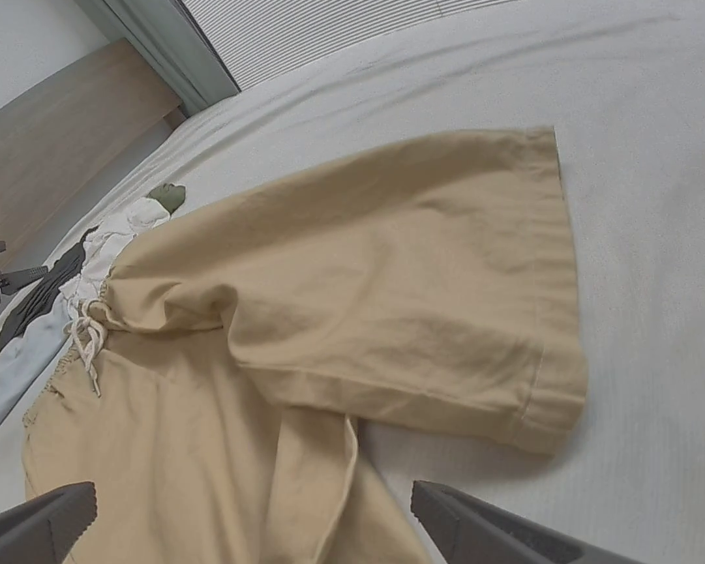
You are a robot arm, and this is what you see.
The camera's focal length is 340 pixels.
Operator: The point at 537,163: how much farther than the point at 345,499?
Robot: Around 4.5 inches
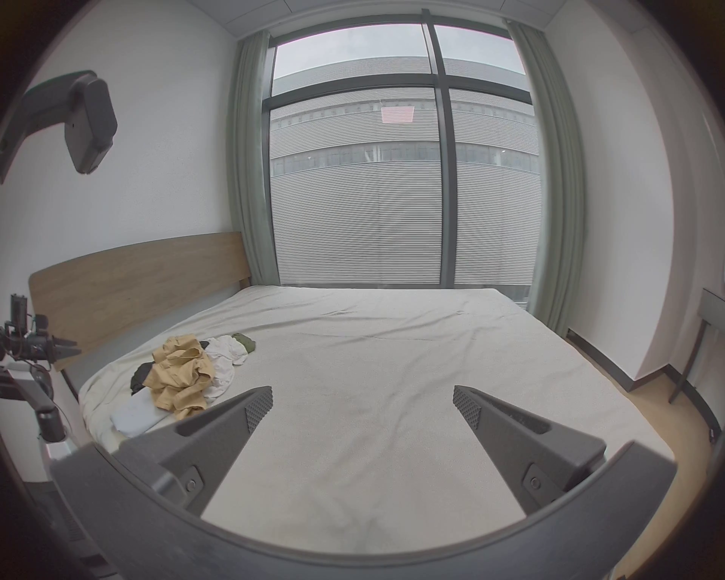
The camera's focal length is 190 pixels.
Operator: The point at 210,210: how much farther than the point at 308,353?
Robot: Around 20.3 inches
